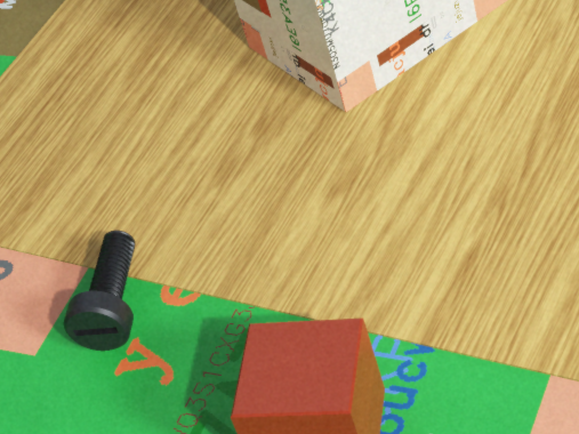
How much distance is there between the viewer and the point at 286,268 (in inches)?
20.20

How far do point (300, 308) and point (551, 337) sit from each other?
85 millimetres

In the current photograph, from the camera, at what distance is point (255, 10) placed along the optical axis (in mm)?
579

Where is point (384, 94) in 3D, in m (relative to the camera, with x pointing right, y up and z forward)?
(0.036, 0.047, 0.567)

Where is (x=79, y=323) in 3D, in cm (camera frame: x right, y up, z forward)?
(-7.1, -3.6, 49.5)

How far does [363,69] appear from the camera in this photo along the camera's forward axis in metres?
0.558

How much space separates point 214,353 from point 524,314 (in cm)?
10.3

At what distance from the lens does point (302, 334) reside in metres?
0.443

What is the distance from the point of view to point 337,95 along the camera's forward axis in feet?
1.840

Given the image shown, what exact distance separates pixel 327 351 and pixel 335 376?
0.033ft

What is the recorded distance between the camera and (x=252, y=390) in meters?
0.432

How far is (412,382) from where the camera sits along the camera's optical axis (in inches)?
18.35

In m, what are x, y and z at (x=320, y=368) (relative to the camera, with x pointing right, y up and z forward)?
(0.009, -0.044, 0.432)

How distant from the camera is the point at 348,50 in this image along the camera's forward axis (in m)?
0.549

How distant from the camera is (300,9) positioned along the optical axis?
1.779 feet
